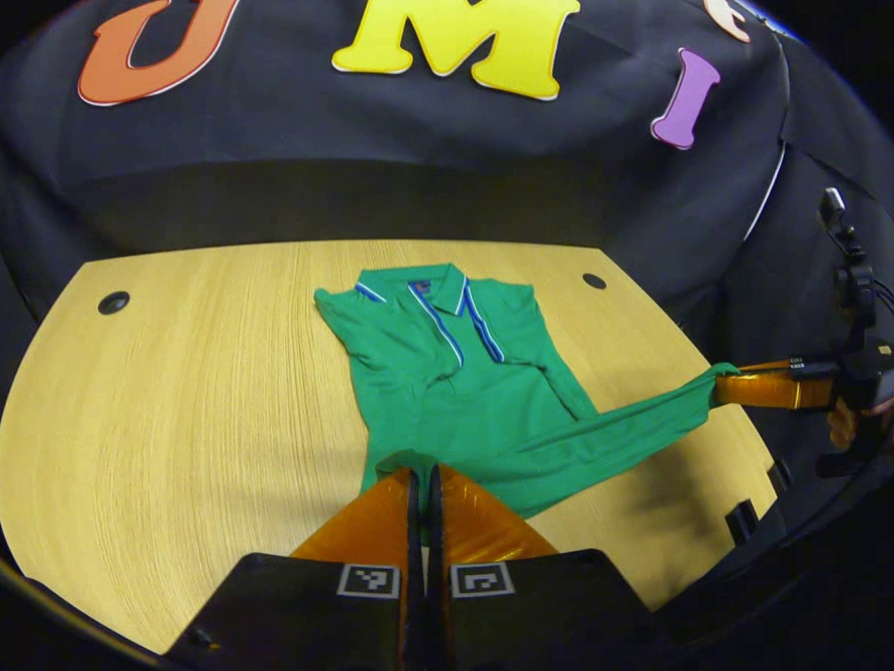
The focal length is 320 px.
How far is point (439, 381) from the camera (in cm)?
30.6
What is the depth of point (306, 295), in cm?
35.9
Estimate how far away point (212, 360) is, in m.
0.28
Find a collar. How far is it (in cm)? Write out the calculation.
Location: (437, 281)
Edges: (371, 269), (463, 292)
Size in pixels = √((463 − 371)² + (292 − 269)²) = 95 px
Real size ≈ 12.3 cm
Depth = focal length × real size / size in pixels = 320 × 12.3 / 95 = 41.4 cm
